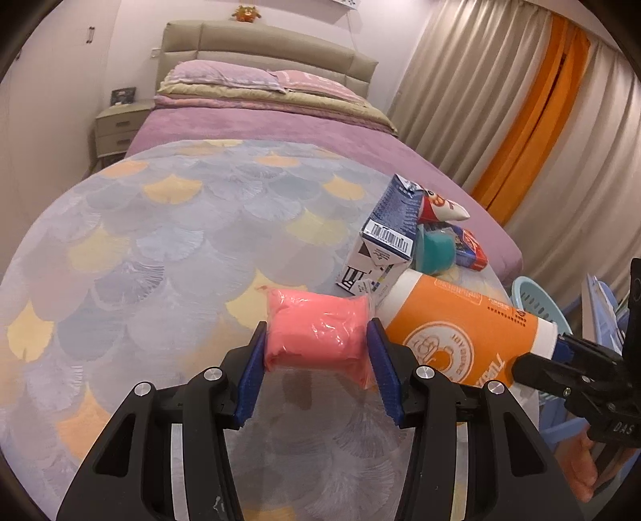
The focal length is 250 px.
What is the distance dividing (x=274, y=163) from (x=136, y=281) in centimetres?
21.9

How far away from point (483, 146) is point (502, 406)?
2229mm

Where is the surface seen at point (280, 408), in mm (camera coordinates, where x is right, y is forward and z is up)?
(-23, 119, -79)

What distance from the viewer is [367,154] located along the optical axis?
3.606 ft

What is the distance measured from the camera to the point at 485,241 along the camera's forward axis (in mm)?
880

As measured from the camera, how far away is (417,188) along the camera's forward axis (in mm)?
242

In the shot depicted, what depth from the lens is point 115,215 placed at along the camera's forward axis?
157 mm

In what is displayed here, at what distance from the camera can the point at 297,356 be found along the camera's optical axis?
0.328 feet

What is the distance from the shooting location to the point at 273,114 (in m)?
1.176

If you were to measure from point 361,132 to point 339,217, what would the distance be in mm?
1462

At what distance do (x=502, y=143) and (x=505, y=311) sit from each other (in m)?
2.107

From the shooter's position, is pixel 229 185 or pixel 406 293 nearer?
pixel 406 293

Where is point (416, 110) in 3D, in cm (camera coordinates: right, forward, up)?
(98.1, 205.1, 159.8)

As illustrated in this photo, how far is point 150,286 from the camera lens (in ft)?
0.448

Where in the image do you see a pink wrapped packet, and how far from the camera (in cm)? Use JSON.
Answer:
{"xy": [317, 330], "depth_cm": 10.6}

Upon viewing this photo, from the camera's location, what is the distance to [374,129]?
1.665 m

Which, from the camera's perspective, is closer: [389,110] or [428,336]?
[428,336]

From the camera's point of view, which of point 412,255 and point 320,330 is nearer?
point 320,330
